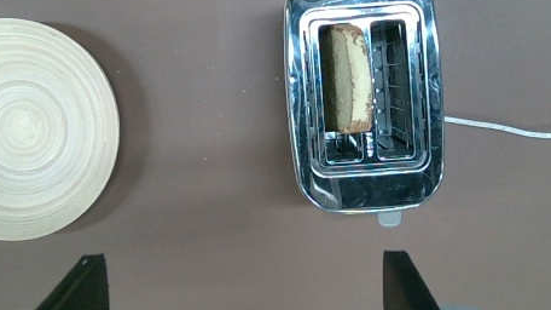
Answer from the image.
You're looking through the wrist camera. How would you move to aim straight at the toast at [348, 75]?
A. right: 8.0 cm; down: 4.1 cm
B. right: 8.0 cm; up: 4.1 cm
C. left: 8.0 cm; down: 4.1 cm
D. left: 8.0 cm; up: 4.1 cm
B

how far do the fingers have to go forward to get to the toast at [348, 75]
A. 42.7 cm
B. 65.1 cm
C. 99.3 cm
D. 28.0 cm
D

